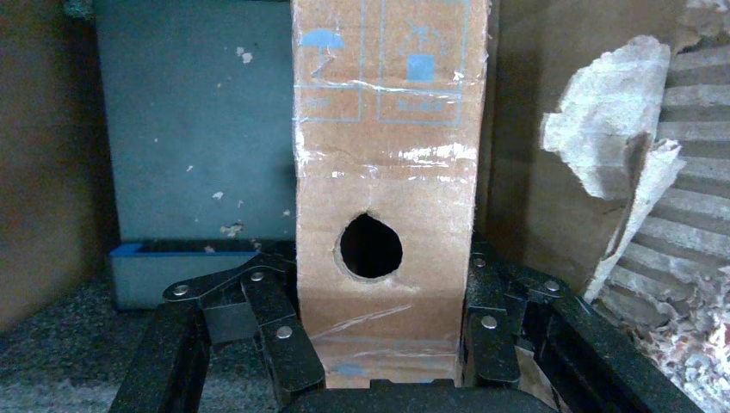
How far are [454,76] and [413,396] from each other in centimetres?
7.3

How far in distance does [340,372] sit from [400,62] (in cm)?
9.1

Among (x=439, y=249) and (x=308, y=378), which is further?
(x=439, y=249)

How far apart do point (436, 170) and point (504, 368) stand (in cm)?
4.9

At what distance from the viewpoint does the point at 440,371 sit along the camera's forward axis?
0.371 feet

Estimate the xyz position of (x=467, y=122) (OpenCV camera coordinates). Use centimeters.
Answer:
(2.5, -2.2, 9.6)

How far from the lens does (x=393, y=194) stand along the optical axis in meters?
0.100

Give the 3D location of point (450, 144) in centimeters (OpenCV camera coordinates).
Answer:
(2.1, -1.7, 9.7)

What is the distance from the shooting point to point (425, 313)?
4.28 inches

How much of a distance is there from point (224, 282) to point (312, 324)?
0.095 feet

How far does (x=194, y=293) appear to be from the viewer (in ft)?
0.345

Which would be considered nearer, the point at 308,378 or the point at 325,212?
the point at 308,378

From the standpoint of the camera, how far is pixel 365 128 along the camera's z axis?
9.7cm

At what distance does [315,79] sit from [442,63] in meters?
0.032

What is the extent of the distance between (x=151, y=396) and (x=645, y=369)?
0.103 metres

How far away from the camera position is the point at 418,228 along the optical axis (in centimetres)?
10.2

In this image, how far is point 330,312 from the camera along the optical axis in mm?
110

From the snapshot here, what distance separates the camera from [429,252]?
4.10 inches

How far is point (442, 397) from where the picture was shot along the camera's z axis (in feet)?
0.231

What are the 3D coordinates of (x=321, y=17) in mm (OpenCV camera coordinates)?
(-11, -47, 92)
